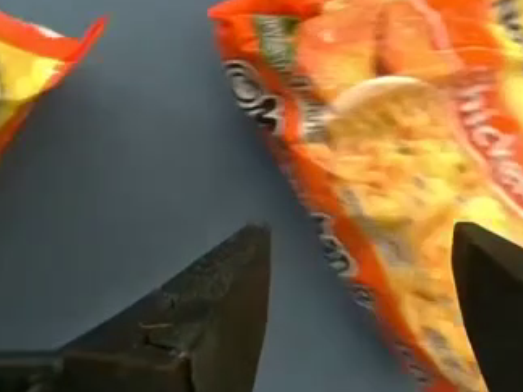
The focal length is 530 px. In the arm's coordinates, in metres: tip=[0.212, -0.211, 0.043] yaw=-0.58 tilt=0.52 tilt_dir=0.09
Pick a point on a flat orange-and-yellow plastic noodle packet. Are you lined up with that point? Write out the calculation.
Flat orange-and-yellow plastic noodle packet: at (455, 133)
Where the gripper would land: (314, 224)
Offset right in the image ≈ 0.037 m
Offset up in the image ≈ 0.023 m
Image right, in the arm's axes = (cos(yaw), sin(yaw)) = (cos(-0.58), sin(-0.58)) = (0.836, -0.548)
Image up, in the arm's axes = (-sin(yaw), cos(yaw)) = (0.548, 0.836)
Move = offset right * image right + offset up * image up = 0.037 * (0.836, -0.548) + 0.023 * (0.548, 0.836) = (0.044, -0.001) m
Target = tip + move = (0.212, -0.211) + (0.044, -0.001) = (0.256, -0.212) m
Distance to move = sqrt(0.044^2 + (-0.001)^2) = 0.044 m
Lined up (within 0.02 m)? 0.044 >= 0.02, so no
